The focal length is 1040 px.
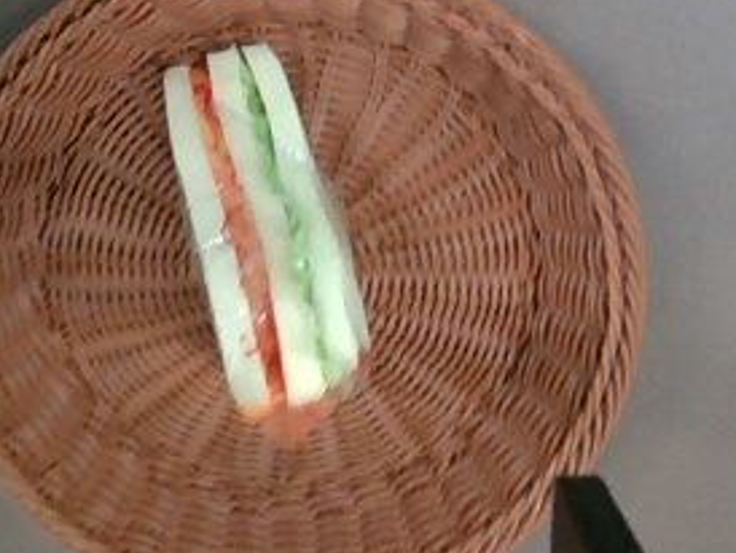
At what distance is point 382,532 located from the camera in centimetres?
48.5

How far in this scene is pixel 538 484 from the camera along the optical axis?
0.45 m

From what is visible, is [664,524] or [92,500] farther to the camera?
[664,524]

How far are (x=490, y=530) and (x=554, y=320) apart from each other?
9.4 centimetres

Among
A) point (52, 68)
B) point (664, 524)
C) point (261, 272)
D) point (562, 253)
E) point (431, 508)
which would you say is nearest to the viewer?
point (261, 272)

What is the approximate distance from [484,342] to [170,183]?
0.514 feet

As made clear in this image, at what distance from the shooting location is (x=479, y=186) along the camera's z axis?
45.0 centimetres

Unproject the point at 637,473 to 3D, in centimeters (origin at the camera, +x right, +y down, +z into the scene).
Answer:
(13.1, 9.4, 51.5)

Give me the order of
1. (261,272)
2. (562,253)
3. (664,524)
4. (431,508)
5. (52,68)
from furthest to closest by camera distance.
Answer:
(664,524) → (431,508) → (562,253) → (52,68) → (261,272)

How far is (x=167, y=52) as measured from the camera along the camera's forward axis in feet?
1.41

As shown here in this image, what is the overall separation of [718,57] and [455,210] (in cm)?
13.4

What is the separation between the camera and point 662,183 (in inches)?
18.33

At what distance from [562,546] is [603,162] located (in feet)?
0.92

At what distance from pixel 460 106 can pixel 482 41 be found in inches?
2.18

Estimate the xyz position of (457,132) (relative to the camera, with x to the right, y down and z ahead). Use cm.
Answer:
(3.9, -6.2, 44.2)

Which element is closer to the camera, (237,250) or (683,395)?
(237,250)

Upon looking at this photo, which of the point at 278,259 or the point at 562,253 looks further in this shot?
the point at 562,253

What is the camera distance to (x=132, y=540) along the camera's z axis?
0.48m

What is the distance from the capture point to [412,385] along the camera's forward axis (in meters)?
0.48

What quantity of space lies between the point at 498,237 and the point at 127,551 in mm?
212

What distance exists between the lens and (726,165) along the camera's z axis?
46.3cm

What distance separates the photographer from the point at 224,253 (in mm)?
376

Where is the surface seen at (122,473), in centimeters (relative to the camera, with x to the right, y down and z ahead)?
(-11.1, 8.8, 48.9)
